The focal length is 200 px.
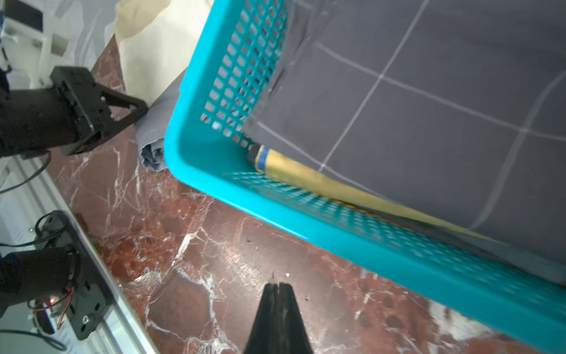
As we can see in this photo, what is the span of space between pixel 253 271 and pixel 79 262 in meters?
0.290

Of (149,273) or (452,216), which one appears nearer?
(452,216)

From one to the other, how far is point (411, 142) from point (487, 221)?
0.069 metres

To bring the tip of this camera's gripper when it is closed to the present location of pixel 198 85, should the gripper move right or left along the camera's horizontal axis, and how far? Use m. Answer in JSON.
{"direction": "left", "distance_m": 0.064}

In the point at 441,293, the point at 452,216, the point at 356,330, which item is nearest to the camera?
the point at 441,293

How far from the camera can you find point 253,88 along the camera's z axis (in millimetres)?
207

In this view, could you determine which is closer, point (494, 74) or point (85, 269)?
point (494, 74)

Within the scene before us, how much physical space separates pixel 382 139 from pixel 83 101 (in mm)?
311

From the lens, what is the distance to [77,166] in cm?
36.4

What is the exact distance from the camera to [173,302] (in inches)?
10.12

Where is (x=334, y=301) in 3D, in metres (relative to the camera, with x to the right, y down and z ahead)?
(0.057, 0.115, 0.197)

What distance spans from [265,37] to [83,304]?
1.365 ft

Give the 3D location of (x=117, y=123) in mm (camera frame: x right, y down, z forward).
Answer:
(-206, -66, 255)

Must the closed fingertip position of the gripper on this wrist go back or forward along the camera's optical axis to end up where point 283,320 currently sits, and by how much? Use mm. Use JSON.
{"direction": "back", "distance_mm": 26}

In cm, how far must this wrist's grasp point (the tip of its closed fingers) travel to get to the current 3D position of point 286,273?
13.2

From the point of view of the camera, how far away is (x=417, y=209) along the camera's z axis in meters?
0.146

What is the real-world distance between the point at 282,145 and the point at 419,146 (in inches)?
4.15

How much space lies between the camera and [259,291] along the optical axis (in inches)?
8.75

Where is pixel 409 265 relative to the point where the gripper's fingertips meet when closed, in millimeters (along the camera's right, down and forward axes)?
(66, -9, 5)

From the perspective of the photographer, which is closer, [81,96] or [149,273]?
[81,96]

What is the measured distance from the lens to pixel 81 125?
23.0cm

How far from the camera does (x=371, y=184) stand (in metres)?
0.154

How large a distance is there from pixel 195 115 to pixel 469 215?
0.709 ft

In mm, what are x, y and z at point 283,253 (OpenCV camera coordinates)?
(7, 79, 221)

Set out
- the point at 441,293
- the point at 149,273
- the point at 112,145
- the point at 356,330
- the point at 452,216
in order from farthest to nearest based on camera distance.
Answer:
the point at 112,145, the point at 149,273, the point at 356,330, the point at 452,216, the point at 441,293

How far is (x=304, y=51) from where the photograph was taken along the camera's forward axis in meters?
0.180

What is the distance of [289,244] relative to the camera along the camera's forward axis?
22.0 cm
